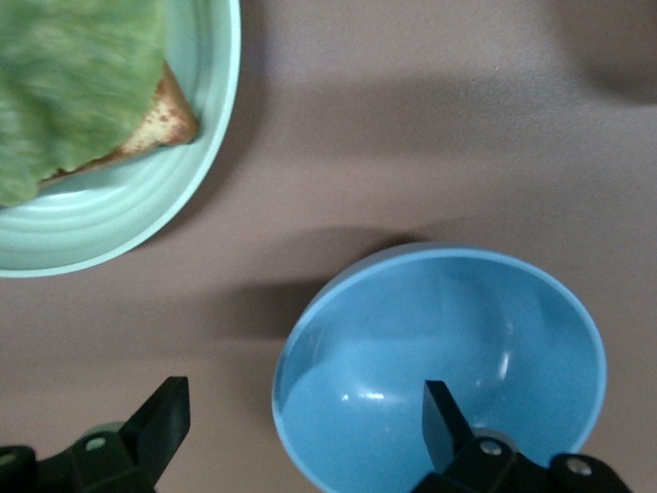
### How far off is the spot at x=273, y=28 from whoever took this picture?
Around 16.3 cm

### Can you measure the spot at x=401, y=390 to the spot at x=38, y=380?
Around 20.2 cm

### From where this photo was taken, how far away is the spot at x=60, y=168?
Around 15.3 cm

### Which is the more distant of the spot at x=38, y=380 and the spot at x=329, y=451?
The spot at x=38, y=380

